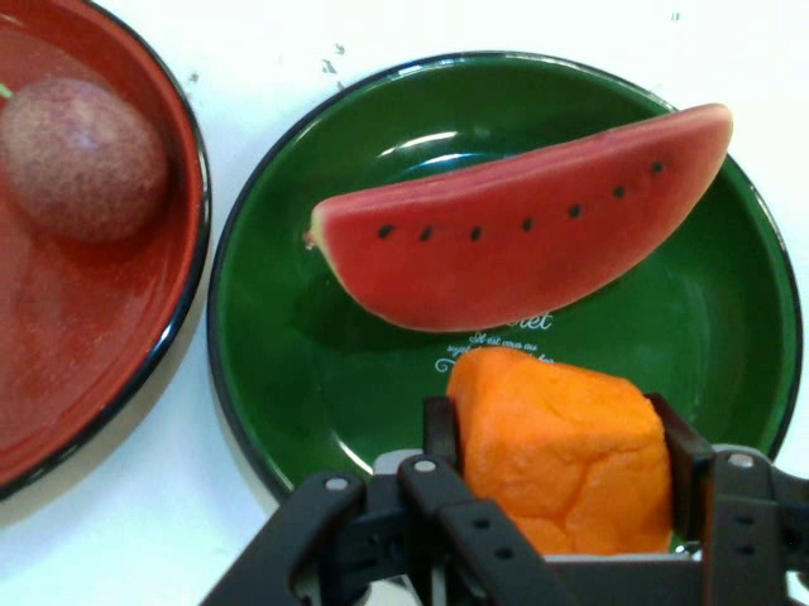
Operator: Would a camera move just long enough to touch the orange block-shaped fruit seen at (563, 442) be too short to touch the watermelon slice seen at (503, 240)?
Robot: yes
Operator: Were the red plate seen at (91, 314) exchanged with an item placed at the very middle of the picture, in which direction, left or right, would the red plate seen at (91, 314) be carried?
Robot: right
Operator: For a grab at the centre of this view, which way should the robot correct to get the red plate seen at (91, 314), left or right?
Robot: left
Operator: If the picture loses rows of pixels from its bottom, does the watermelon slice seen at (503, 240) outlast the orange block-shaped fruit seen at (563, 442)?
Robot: yes
